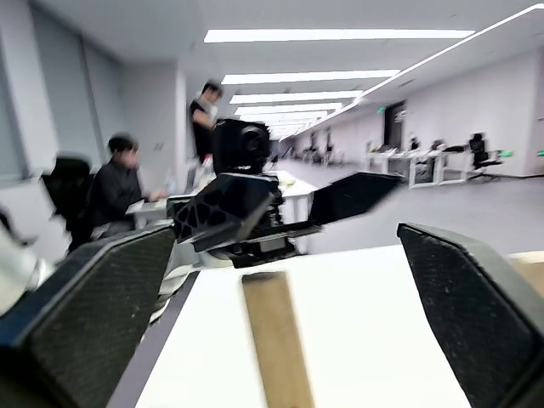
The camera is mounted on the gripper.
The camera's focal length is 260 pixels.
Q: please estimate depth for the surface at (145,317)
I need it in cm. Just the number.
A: 7.8
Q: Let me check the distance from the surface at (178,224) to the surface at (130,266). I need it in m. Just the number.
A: 0.090
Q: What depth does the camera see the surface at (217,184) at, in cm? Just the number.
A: 13.9
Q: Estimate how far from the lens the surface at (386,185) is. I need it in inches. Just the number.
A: 6.0
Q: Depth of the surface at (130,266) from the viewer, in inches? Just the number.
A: 2.8
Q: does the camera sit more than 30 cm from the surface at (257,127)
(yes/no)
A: No.
